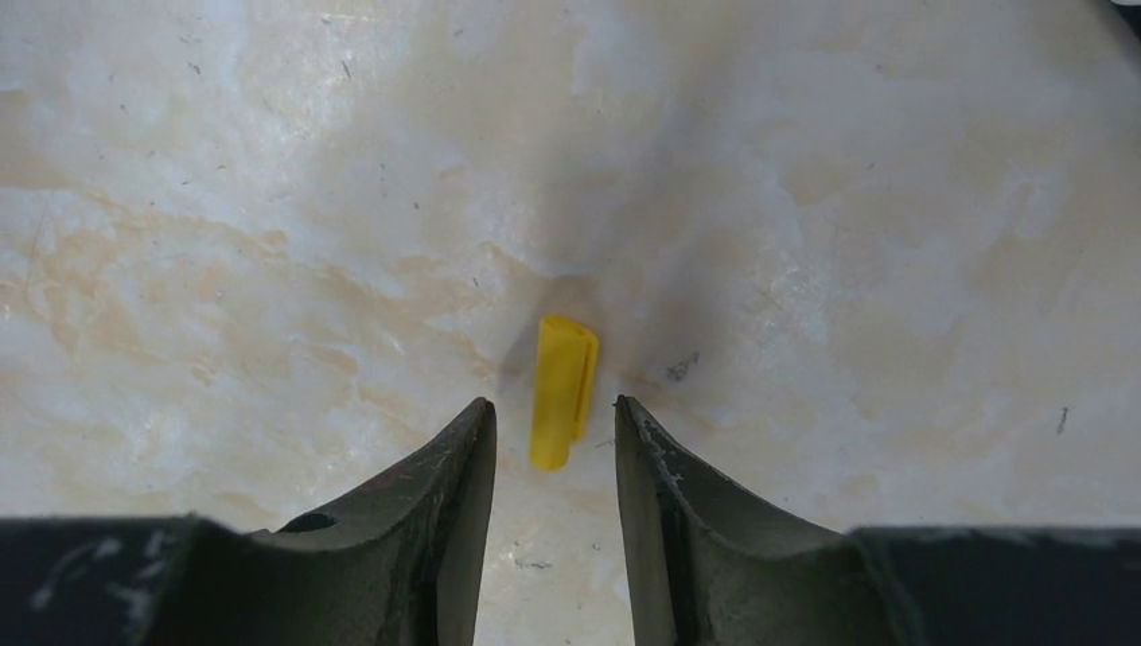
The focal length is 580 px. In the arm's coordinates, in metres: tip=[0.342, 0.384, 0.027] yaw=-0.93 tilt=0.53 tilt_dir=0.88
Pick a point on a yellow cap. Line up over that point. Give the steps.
Yellow cap: at (568, 342)
Going straight down, the gripper lands at: (555, 407)
Offset right in the image: about 0.002 m
Offset up in the image: about 0.018 m
Image right, in the arm's axes = (cos(yaw), sin(yaw)) = (cos(-0.93), sin(-0.93)) = (0.598, -0.802)
Image up, in the arm's axes = (-sin(yaw), cos(yaw)) = (0.802, 0.598)
Move = offset right * image right + offset up * image up = 0.002 * (0.598, -0.802) + 0.018 * (0.802, 0.598) = (0.016, 0.009) m
New position = tip + move = (0.342, 0.384) + (0.016, 0.009) = (0.358, 0.393) m
Length of the move = sqrt(0.016^2 + 0.009^2) = 0.018 m
Lined up already (within 0.02 m)? 0.018 < 0.02, so yes
